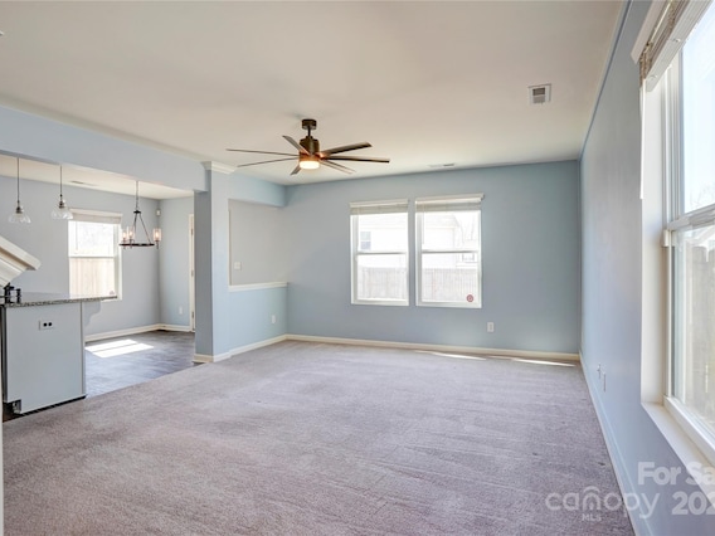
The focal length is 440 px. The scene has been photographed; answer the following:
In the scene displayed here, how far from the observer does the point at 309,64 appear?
284 centimetres

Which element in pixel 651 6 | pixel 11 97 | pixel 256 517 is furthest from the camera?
pixel 11 97

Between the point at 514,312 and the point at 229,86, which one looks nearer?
the point at 229,86

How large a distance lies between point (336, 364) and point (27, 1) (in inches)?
168

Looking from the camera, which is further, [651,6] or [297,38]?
[297,38]

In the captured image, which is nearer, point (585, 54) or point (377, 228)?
point (585, 54)

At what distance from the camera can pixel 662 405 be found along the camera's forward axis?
1.80 m

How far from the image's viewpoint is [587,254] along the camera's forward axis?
4402 mm

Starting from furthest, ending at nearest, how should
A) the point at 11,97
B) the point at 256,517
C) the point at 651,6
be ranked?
1. the point at 11,97
2. the point at 256,517
3. the point at 651,6

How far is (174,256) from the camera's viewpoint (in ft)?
26.7

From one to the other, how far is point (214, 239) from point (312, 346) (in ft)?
6.85

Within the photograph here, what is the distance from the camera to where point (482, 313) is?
232 inches

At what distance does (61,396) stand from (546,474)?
4.11m

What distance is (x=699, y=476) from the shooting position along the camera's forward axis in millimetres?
1242

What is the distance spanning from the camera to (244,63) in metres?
2.83

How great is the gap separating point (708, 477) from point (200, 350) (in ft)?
17.7

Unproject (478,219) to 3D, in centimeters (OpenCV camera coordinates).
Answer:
(163, -65, 593)

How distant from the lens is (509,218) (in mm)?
5767

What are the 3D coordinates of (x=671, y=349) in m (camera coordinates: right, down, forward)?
(1.26, 0.32, 1.76)

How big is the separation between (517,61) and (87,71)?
9.16 ft

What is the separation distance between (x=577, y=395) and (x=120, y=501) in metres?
3.64

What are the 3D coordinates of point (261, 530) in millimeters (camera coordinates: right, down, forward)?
(-451, 1233, 2096)

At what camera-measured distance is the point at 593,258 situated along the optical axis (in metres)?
3.77
